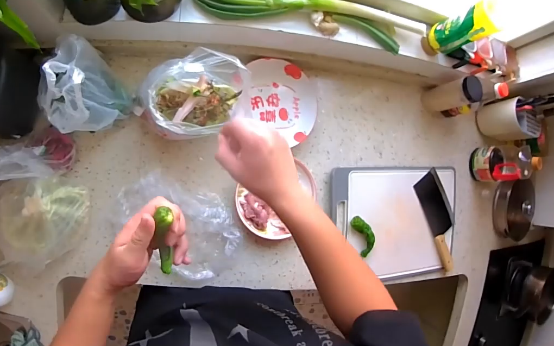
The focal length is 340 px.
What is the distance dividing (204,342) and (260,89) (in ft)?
1.799

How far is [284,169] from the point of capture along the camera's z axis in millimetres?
425

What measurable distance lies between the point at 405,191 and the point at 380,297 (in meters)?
0.486

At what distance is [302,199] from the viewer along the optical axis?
423 mm

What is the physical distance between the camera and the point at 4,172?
471mm

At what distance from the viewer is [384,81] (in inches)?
33.98

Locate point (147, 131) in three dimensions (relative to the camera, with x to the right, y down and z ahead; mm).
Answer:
(-284, -92, 699)

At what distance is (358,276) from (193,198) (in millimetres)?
413

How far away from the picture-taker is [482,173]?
2.894ft

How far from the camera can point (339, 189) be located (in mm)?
794

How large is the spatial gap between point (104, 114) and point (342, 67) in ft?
1.812

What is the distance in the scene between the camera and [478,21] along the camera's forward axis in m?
0.515

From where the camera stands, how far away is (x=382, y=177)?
828mm

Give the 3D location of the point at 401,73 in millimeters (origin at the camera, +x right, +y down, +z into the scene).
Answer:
(337, -245, 808)

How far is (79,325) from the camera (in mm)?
335

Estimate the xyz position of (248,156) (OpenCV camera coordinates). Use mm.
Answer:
(-35, -20, 415)
